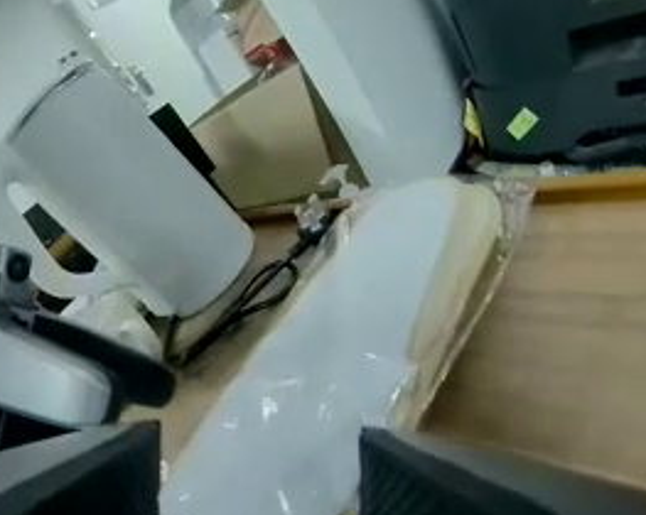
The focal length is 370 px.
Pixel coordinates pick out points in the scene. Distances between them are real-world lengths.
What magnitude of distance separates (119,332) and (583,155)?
0.683 meters

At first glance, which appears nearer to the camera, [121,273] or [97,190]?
[97,190]

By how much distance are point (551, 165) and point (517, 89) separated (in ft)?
0.466

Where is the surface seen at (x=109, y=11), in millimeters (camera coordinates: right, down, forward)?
(-1573, -1909, 2227)

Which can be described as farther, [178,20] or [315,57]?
[178,20]

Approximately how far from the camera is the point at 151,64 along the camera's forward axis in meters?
2.498

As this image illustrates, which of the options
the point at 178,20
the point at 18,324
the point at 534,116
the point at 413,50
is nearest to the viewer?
the point at 18,324

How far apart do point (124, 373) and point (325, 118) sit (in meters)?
0.593

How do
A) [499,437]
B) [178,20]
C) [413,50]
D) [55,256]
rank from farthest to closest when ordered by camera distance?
[178,20] > [413,50] > [55,256] > [499,437]

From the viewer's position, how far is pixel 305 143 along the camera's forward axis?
0.689 m

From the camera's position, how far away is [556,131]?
0.547 m

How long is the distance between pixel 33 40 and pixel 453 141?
2.864 m

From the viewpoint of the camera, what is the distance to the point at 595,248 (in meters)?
0.167

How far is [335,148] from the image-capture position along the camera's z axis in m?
0.683

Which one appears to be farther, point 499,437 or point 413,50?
point 413,50

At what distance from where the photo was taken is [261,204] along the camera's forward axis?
841 millimetres

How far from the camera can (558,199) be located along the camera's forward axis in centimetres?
19.7

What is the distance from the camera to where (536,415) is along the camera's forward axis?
0.132 metres

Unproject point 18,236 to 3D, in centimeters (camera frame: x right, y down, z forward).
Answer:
(-25.3, -1.7, 24.9)

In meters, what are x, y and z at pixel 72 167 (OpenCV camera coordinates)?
(-0.213, -0.078, 0.270)

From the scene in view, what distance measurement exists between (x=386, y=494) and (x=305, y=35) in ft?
2.105

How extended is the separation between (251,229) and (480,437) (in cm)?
34.0

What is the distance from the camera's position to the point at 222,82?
1262 mm
